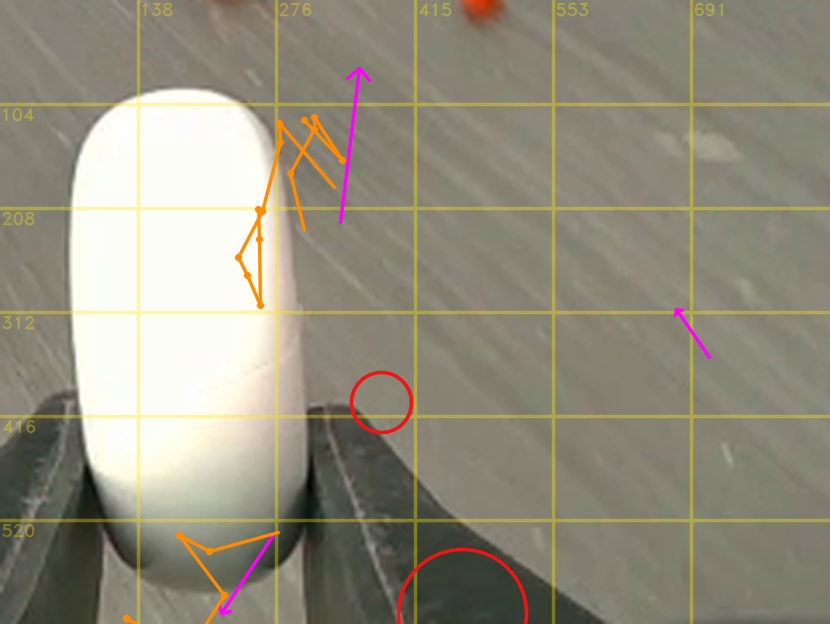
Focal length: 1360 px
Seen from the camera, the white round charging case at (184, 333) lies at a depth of 4 inches.
